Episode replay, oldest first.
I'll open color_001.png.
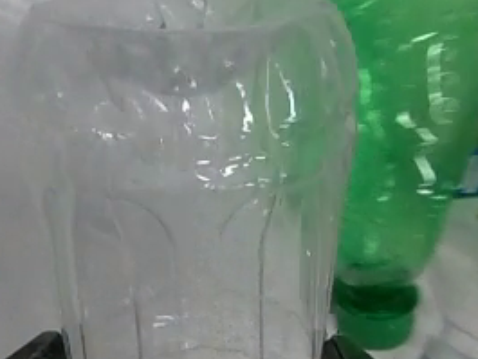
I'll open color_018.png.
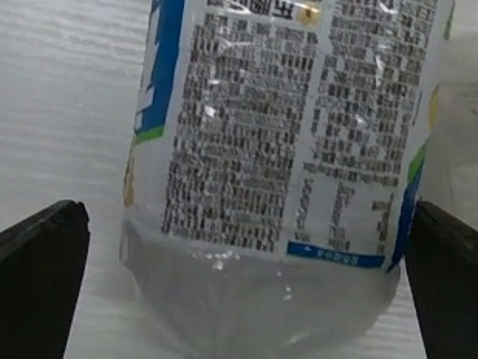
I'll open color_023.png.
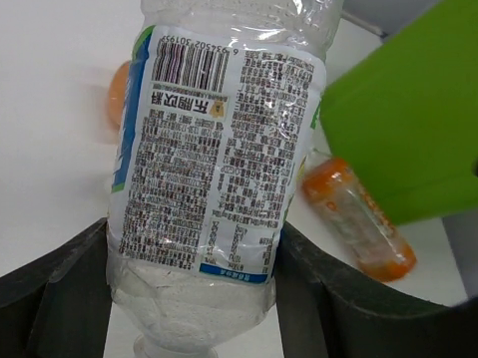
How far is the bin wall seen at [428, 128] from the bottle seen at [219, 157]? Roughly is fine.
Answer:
That's roughly 18 in.
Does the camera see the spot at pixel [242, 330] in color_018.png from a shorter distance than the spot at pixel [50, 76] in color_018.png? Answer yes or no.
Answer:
Yes.
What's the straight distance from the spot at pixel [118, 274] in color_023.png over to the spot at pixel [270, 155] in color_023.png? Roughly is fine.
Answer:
Somewhere around 2 in.
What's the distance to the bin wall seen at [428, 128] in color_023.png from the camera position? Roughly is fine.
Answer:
19 in.
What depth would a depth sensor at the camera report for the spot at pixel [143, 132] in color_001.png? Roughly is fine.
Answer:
It's 6 in away.
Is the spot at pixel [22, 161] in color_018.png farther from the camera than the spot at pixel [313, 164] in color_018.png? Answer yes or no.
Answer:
Yes.
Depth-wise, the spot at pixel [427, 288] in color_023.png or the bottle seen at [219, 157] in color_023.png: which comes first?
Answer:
The bottle seen at [219, 157] in color_023.png is closest.
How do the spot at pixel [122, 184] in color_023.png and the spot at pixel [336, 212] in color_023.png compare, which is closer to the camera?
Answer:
The spot at pixel [122, 184] in color_023.png sits closer.
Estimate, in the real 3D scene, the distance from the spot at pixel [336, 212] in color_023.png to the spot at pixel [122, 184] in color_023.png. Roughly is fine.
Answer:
It's about 16 in.
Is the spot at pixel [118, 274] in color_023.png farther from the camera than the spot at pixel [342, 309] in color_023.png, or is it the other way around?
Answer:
My answer is the spot at pixel [118, 274] in color_023.png.
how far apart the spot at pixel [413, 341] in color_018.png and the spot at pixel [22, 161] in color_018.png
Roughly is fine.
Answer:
It comes to 5 in.
